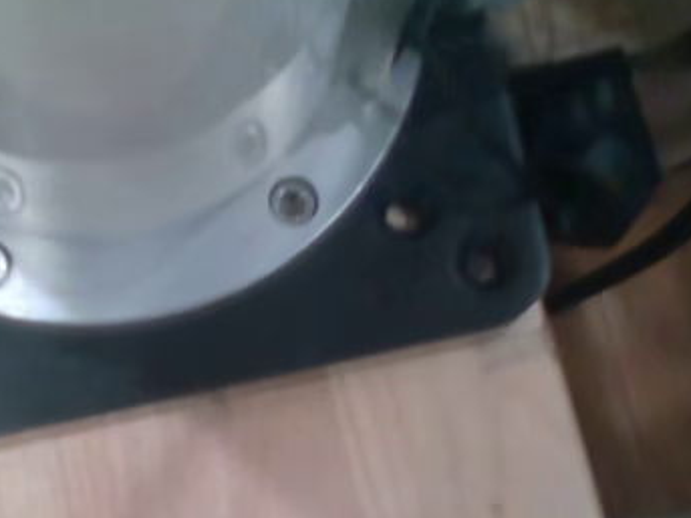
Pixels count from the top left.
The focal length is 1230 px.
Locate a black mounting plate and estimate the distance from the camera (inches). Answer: (142, 343), 9 inches
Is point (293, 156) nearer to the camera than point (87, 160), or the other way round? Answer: Point (87, 160).
